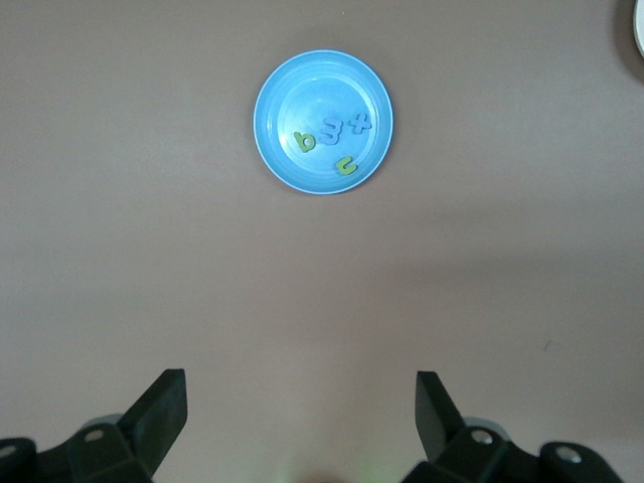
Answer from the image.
Input: the move from the small green foam letter at column 305, row 140 to the blue plate at column 323, row 120 in camera left/right, up/down, forward/back?
A. 2.7 centimeters left, 2.9 centimeters down and 0.4 centimeters back B. 2.7 centimeters right, 2.9 centimeters up and 0.4 centimeters back C. 2.7 centimeters left, 2.9 centimeters up and 0.4 centimeters back D. 2.7 centimeters right, 2.9 centimeters down and 0.4 centimeters back
Output: B
Input: Is the gripper opening of 8 centimeters too narrow to fit around the blue plate at column 323, row 120?
A. No B. Yes
Output: B
